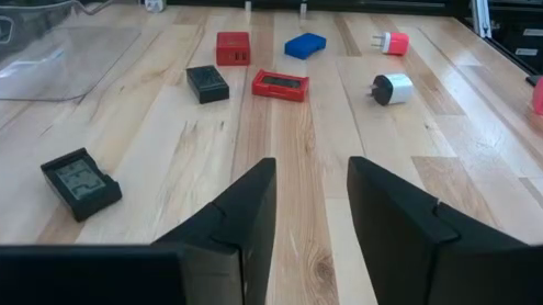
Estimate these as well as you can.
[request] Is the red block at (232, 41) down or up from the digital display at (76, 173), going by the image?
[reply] up
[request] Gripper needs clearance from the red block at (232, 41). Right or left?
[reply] right
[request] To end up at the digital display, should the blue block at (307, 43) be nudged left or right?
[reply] left
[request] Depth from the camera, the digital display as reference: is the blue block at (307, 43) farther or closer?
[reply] farther
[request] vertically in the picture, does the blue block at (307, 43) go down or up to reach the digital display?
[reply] down
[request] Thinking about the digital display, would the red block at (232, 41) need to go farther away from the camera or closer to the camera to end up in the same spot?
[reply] closer
